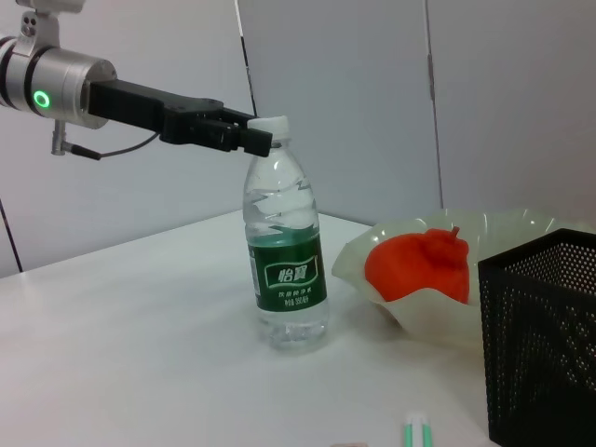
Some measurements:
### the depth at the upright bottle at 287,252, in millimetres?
roughly 433 millimetres

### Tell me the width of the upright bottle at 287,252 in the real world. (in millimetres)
roughly 60 millimetres

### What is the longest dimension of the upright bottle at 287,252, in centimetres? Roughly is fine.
roughly 18 centimetres

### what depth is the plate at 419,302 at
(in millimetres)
roughly 402 millimetres

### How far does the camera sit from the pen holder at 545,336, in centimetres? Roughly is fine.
roughly 27 centimetres

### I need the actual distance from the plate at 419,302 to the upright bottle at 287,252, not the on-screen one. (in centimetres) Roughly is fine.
roughly 11 centimetres

